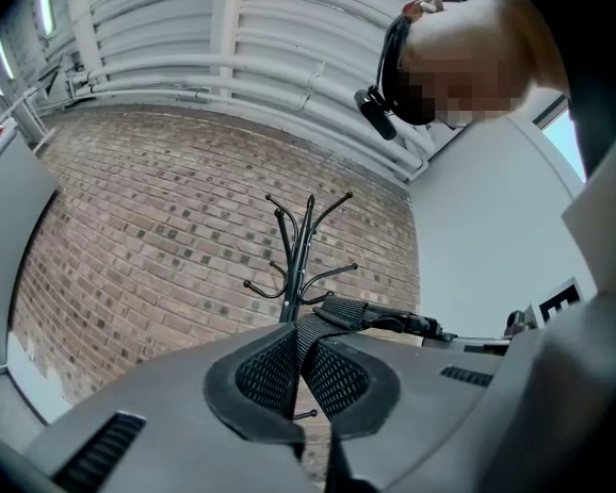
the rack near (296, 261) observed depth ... 450mm
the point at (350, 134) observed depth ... 1045mm
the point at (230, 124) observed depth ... 938mm
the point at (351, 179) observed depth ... 1126mm
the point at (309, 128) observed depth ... 1071mm
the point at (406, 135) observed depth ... 896mm
